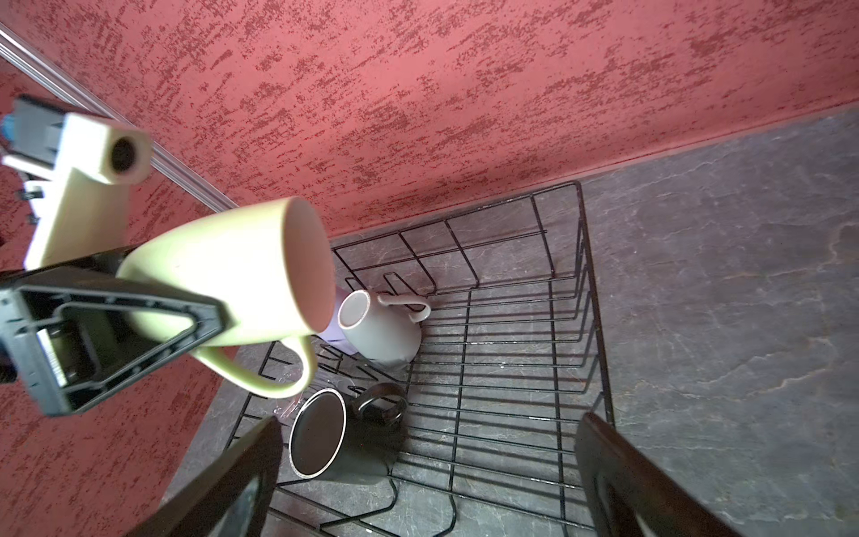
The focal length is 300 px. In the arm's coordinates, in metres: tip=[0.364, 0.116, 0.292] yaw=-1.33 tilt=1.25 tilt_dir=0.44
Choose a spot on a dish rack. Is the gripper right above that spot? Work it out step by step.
Dish rack: at (505, 377)
Going straight down, the gripper lands at: (582, 515)
Gap right in the picture: about -0.046 m
Gap up in the picture: about 0.126 m
Picture right, in the arm's axes = (cos(yaw), sin(yaw)) = (cos(-1.33), sin(-1.33)) = (0.238, -0.971)
Picture up, in the arm's axes = (-sin(yaw), cos(yaw)) = (0.971, 0.238)
Move = gap right * picture right + gap up * picture up = -0.046 * (0.238, -0.971) + 0.126 * (0.971, 0.238) = (0.111, 0.075) m
New position = tip + move = (0.364, 0.116) + (0.111, 0.075) = (0.475, 0.191) m
Length of the move = sqrt(0.111^2 + 0.075^2) = 0.134 m
Lined up (within 0.02 m)? 0.134 >= 0.02, so no
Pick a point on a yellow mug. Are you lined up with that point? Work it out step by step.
Yellow mug: at (248, 256)
Going straight down, the gripper lands at: (582, 515)
Gap right in the picture: about -0.084 m
Gap up in the picture: about 0.080 m
Picture right, in the arm's axes = (cos(yaw), sin(yaw)) = (cos(-1.33), sin(-1.33)) = (0.238, -0.971)
Picture up, in the arm's axes = (-sin(yaw), cos(yaw)) = (0.971, 0.238)
Move = gap right * picture right + gap up * picture up = -0.084 * (0.238, -0.971) + 0.080 * (0.971, 0.238) = (0.058, 0.101) m
New position = tip + move = (0.364, 0.116) + (0.058, 0.101) = (0.422, 0.217) m
Length of the move = sqrt(0.058^2 + 0.101^2) = 0.116 m
Lined up (within 0.02 m)? 0.116 >= 0.02, so no
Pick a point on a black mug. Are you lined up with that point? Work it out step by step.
Black mug: at (347, 437)
Going straight down, the gripper lands at: (582, 515)
Gap right in the picture: about -0.180 m
Gap up in the picture: about 0.054 m
Picture right, in the arm's axes = (cos(yaw), sin(yaw)) = (cos(-1.33), sin(-1.33)) = (0.238, -0.971)
Picture up, in the arm's axes = (-sin(yaw), cos(yaw)) = (0.971, 0.238)
Move = gap right * picture right + gap up * picture up = -0.180 * (0.238, -0.971) + 0.054 * (0.971, 0.238) = (0.010, 0.188) m
New position = tip + move = (0.364, 0.116) + (0.010, 0.188) = (0.374, 0.304) m
Length of the move = sqrt(0.010^2 + 0.188^2) = 0.188 m
Lined up (within 0.02 m)? 0.188 >= 0.02, so no
